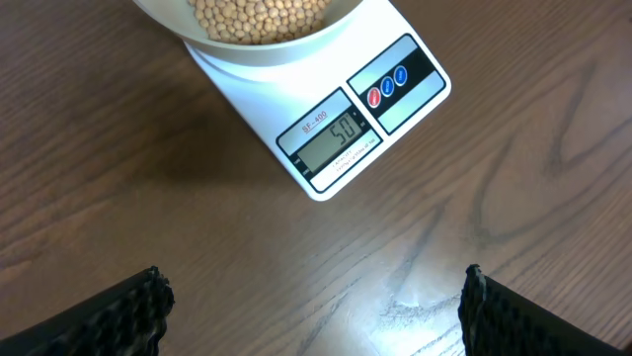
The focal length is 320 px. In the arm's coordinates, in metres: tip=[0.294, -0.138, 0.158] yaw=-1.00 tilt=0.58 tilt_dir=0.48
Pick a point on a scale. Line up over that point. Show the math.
Scale: pixel (330, 107)
Going straight down, the gripper lands at: (304, 245)
Offset right in the picture ~ 0.018 m
Offset up in the picture ~ 0.107 m
Picture right, in the arm's axes = (cos(yaw), sin(yaw)) = (cos(-1.00), sin(-1.00)) = (0.540, -0.841)
Picture up, in the arm's axes = (-sin(yaw), cos(yaw)) = (0.841, 0.540)
Move = offset right * picture right + offset up * picture up = 0.018 * (0.540, -0.841) + 0.107 * (0.841, 0.540) = (0.100, 0.043) m
Goal = tip + move = (0.294, -0.138) + (0.100, 0.043) = (0.394, -0.095) m
Distance to move = sqrt(0.100**2 + 0.043**2) = 0.109 m
Lined up before the move (within 0.02 m)? 0.109 >= 0.02, so no
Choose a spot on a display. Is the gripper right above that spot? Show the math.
Display: pixel (337, 136)
Going straight down, the gripper lands at: (304, 245)
Offset right in the picture ~ 0.024 m
Offset up in the picture ~ 0.085 m
Picture right, in the arm's axes = (cos(yaw), sin(yaw)) = (cos(-1.00), sin(-1.00)) = (0.540, -0.841)
Picture up, in the arm's axes = (-sin(yaw), cos(yaw)) = (0.841, 0.540)
Move = offset right * picture right + offset up * picture up = 0.024 * (0.540, -0.841) + 0.085 * (0.841, 0.540) = (0.084, 0.026) m
Goal = tip + move = (0.294, -0.138) + (0.084, 0.026) = (0.378, -0.112) m
Distance to move = sqrt(0.084**2 + 0.026**2) = 0.088 m
Lined up (within 0.02 m)? 0.088 >= 0.02, so no
